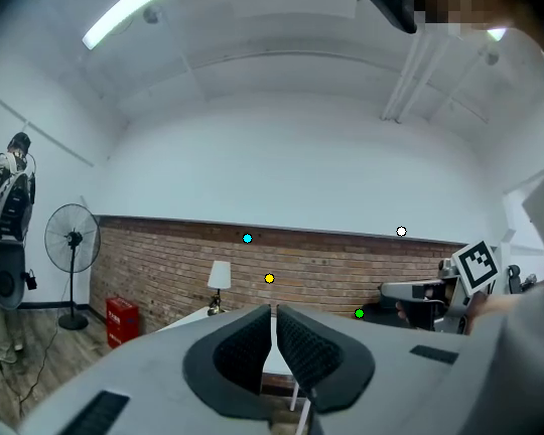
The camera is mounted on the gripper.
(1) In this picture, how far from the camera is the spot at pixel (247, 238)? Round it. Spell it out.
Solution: One hundred twenty-three centimetres.
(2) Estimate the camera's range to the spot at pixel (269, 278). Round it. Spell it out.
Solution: One hundred eleven centimetres.
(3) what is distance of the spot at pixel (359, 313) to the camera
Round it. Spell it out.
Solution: Ninety-six centimetres.
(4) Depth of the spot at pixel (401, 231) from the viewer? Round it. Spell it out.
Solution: One hundred centimetres.
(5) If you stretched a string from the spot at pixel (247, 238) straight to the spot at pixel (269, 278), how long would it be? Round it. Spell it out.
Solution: Thirty-seven centimetres.
